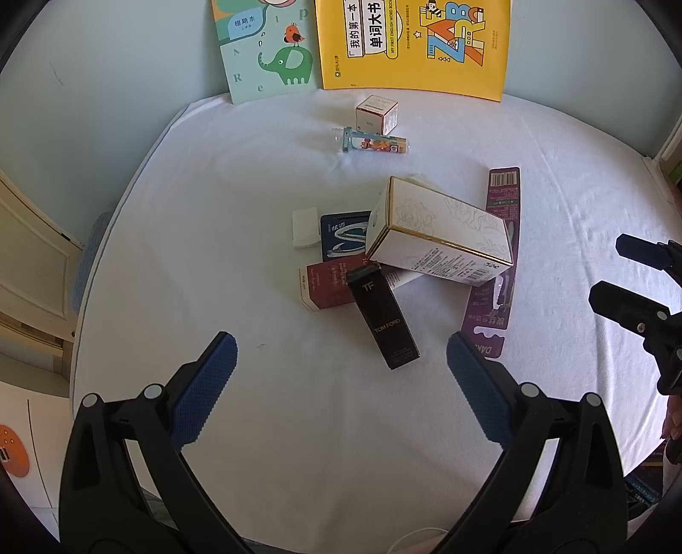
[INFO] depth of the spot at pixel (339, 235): 0.235 m.
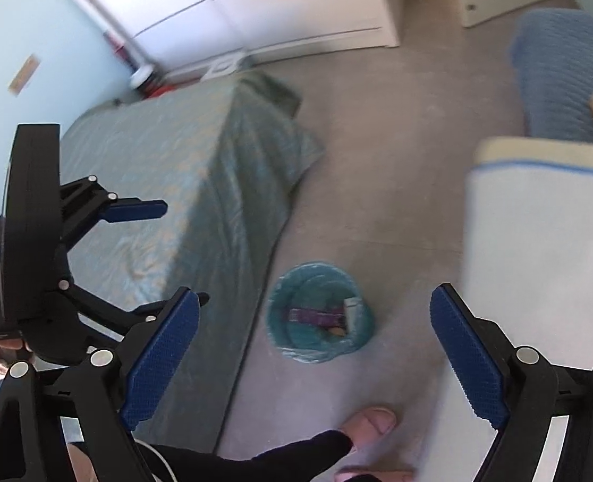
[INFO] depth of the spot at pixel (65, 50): 1.421 m.
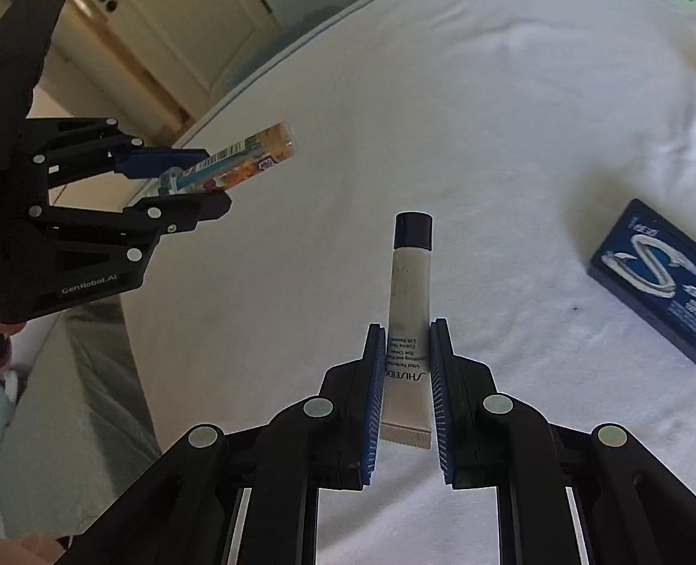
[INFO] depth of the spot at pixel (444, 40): 0.282 m.
